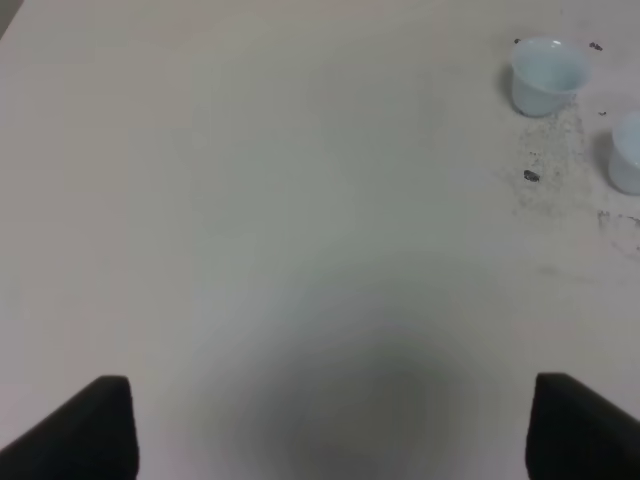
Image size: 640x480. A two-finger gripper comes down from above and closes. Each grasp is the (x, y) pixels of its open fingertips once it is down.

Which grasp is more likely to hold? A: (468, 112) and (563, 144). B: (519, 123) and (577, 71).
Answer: B

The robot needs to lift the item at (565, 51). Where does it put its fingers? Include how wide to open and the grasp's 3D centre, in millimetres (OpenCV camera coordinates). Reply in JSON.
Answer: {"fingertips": [[491, 79], [583, 109]], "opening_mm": 71, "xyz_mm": [159, -112, 460]}

